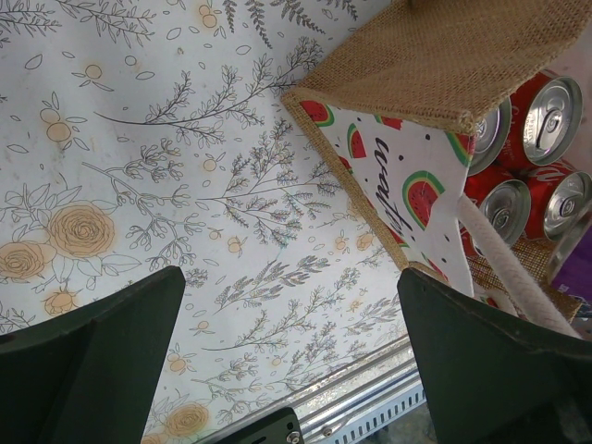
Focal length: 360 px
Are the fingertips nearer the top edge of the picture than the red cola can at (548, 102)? no
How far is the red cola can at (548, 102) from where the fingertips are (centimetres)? 19.1
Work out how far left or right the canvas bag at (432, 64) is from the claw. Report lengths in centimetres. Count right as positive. +7.9
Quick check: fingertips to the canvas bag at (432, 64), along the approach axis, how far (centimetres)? 11.6
